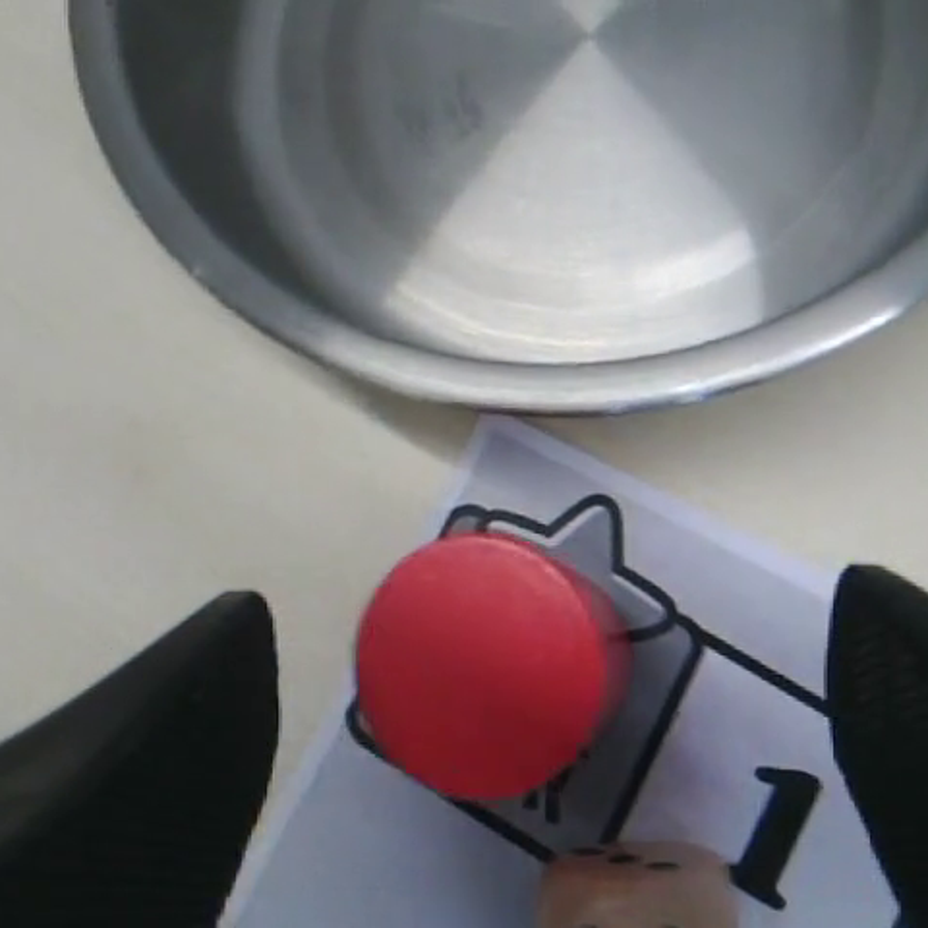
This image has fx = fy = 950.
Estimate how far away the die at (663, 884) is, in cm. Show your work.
Actual size ≈ 2.9 cm
Opposite edges: (542, 884), (731, 884)
Apparent size = 731 - 542 = 189 px
Distance from the camera = focal length × actual size / apparent size = 950 × 2.9 / 189 = 14.6 cm
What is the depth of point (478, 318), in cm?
19.0
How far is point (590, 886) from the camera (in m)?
0.142
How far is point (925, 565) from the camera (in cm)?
16.8
